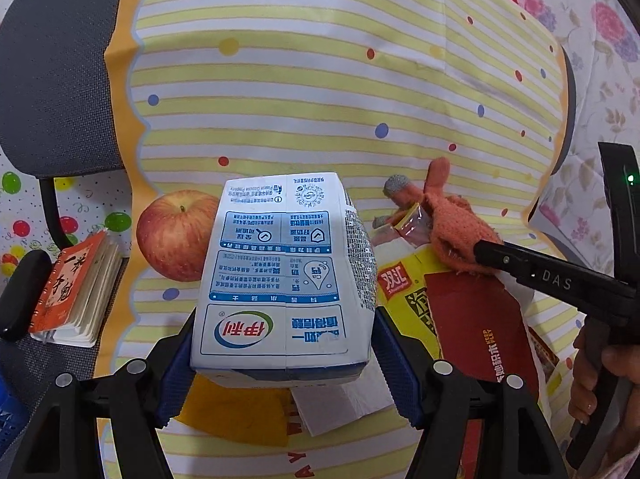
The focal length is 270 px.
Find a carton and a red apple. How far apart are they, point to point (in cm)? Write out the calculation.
Carton: pixel (287, 297), depth: about 10.0 cm
Red apple: pixel (174, 229), depth: about 18.4 cm
Difference across the image: about 8.6 cm
Depth difference = 18.4 - 10.0 = 8.4 cm
Straight-line distance = sqrt(difference across the image^2 + depth difference^2) = sqrt(8.6^2 + 8.4^2) = 12.0 cm
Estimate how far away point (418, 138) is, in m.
0.23
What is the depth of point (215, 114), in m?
0.19
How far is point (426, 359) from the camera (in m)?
0.07
